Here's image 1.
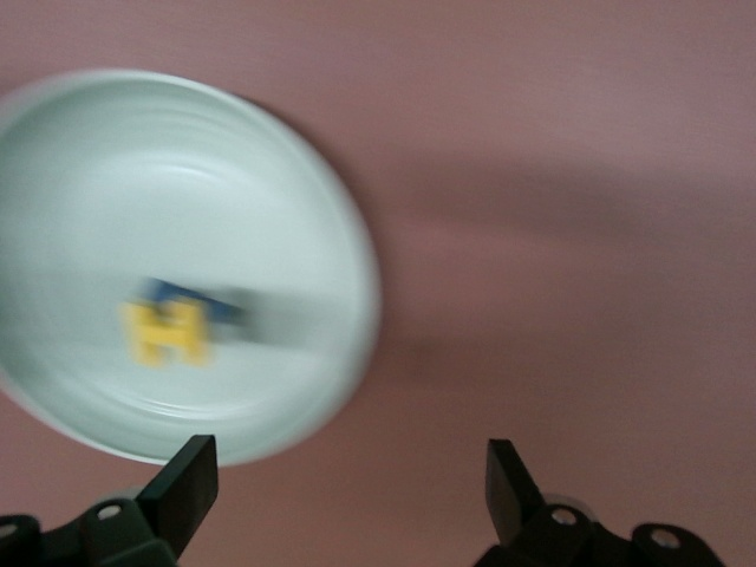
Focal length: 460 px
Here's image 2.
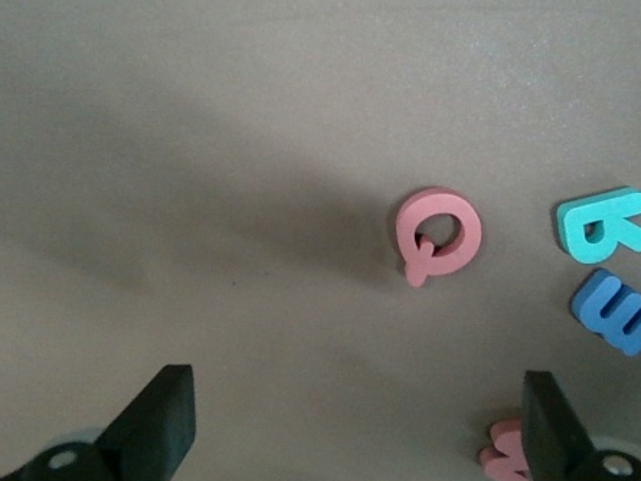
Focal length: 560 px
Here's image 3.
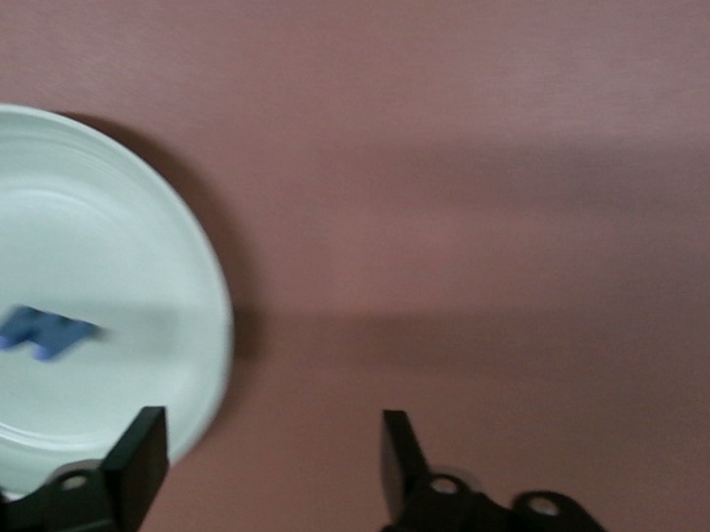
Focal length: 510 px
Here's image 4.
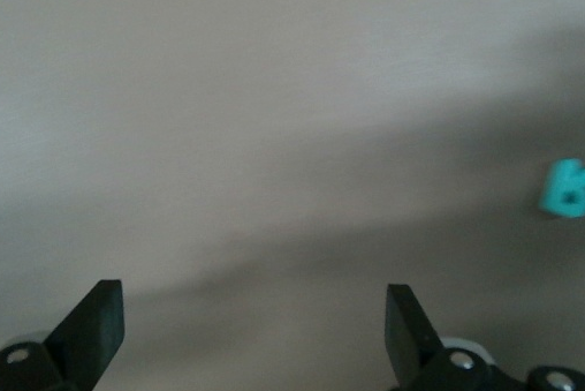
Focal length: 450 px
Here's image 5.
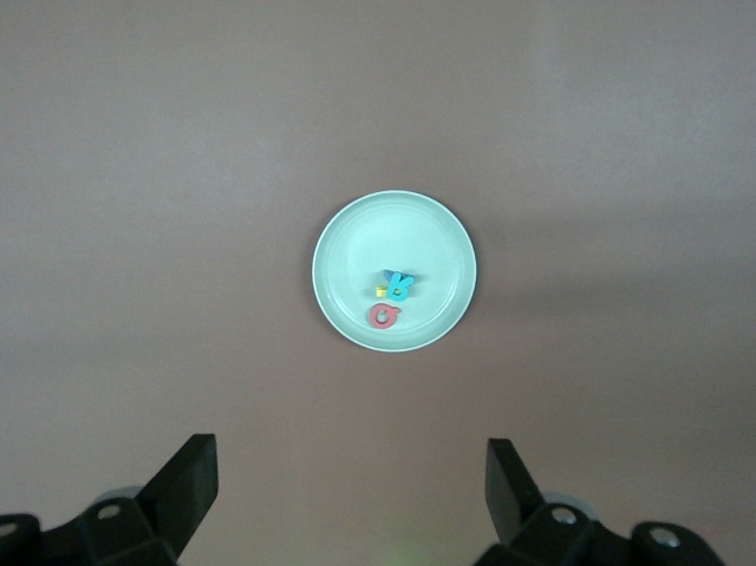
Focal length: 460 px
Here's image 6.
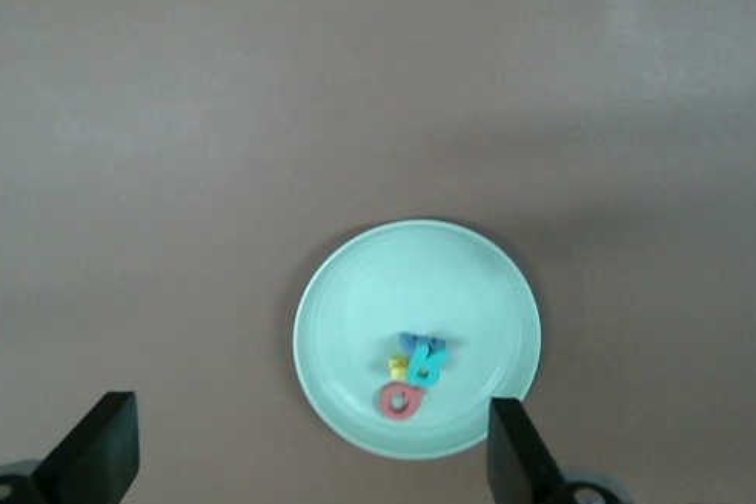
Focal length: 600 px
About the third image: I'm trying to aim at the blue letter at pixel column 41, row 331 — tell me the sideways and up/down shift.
117 mm left and 18 mm up to line up with the blue letter at pixel column 41, row 331.
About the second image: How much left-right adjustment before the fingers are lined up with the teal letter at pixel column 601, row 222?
About 91 mm right, I think.
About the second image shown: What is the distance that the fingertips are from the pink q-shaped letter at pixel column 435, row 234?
74 mm away.
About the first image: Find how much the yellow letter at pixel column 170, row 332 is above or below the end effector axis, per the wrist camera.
It's 38 mm up.
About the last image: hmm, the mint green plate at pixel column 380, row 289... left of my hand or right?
Right, that's it.
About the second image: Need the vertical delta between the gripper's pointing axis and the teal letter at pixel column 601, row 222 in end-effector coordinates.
Just 43 mm up.
